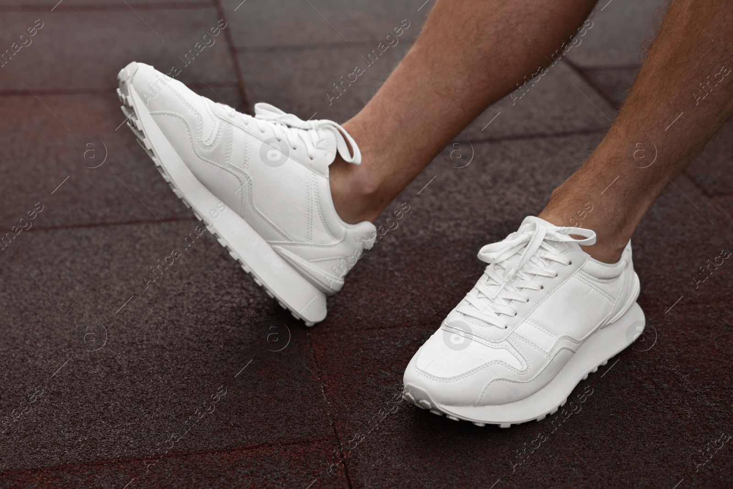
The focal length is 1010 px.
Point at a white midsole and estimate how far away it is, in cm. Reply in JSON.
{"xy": [234, 228], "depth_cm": 89.5}
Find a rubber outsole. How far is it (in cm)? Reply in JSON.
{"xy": [179, 194], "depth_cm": 88.7}
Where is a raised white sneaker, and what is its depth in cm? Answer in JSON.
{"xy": [254, 183], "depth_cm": 88.8}
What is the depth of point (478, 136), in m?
1.30
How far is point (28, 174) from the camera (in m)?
1.18
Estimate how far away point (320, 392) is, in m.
0.86
